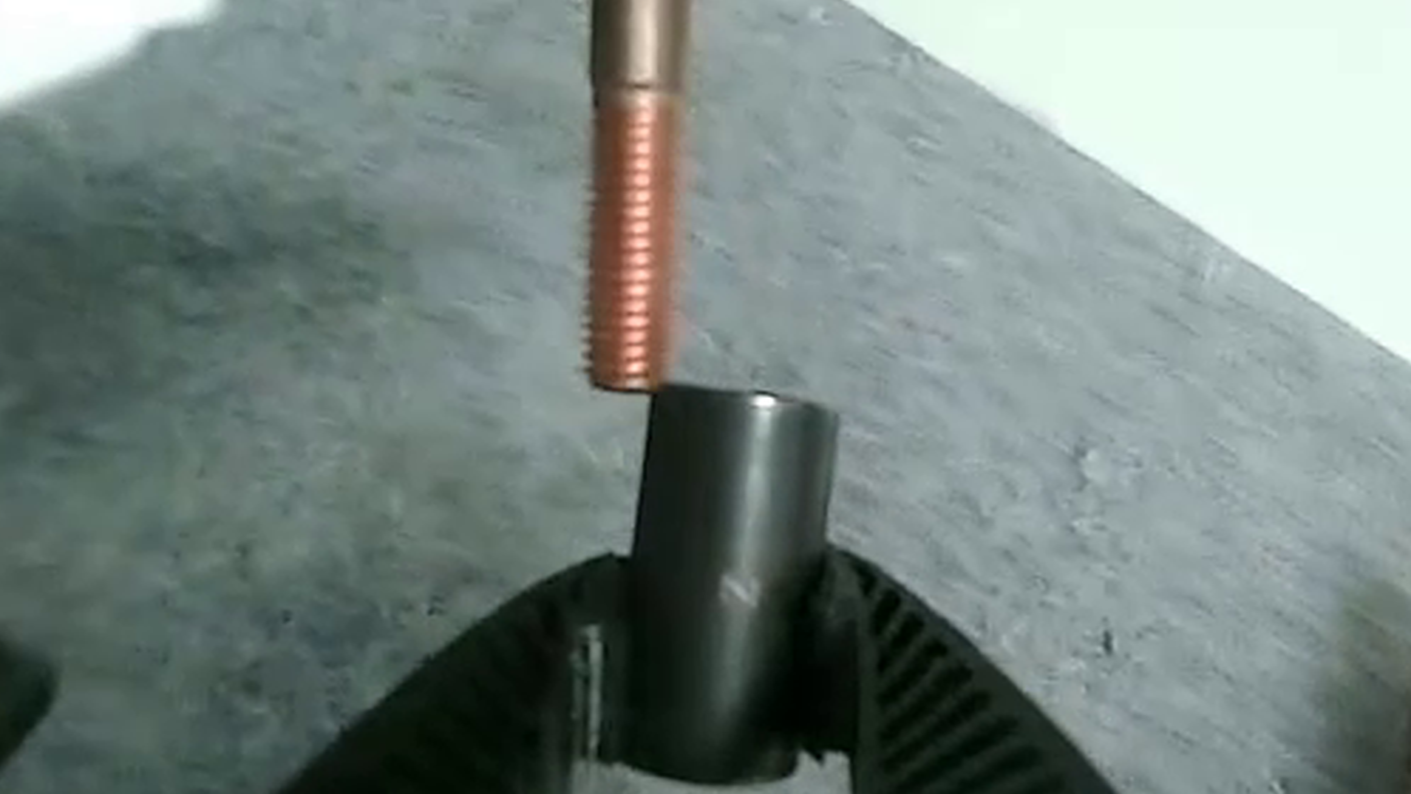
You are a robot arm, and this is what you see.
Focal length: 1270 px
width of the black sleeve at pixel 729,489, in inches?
About 0.7 in across.
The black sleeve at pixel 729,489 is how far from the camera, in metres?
Depth: 0.122 m.
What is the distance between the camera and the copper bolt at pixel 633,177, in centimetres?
About 12.7 cm.
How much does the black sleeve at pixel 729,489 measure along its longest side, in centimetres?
Around 3.7 cm, longest side.
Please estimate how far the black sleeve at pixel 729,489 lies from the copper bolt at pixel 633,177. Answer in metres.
0.032 m
